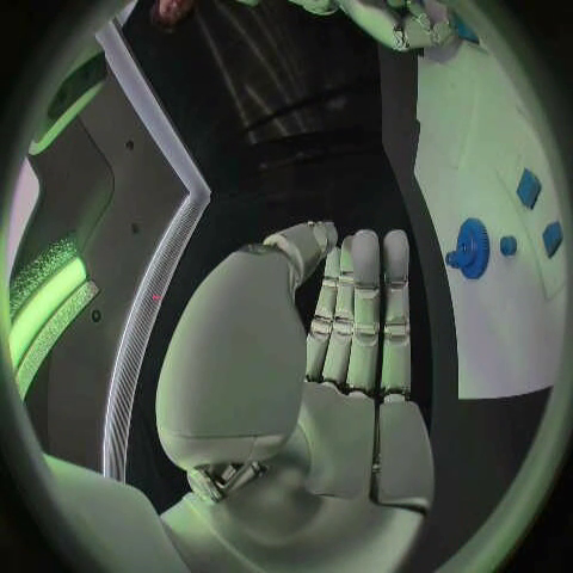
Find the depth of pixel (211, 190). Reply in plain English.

Around 5.2 ft.

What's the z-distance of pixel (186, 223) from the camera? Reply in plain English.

About 4.4 ft from the camera.

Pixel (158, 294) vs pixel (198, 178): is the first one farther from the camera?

No.

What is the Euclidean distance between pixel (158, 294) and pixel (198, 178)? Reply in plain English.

About 3.5 ft.

